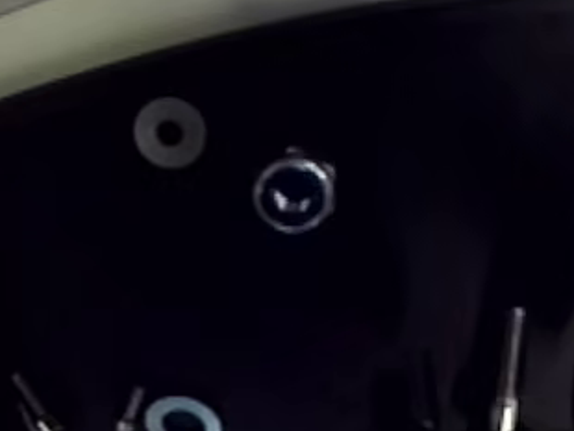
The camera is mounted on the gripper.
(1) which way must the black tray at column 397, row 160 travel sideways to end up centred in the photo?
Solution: Left
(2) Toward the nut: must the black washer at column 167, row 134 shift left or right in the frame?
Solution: Right
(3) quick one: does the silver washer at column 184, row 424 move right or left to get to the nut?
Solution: Right
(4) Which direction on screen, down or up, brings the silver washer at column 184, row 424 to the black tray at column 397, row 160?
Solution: Up
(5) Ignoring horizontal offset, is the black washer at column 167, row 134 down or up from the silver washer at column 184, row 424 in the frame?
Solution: Up
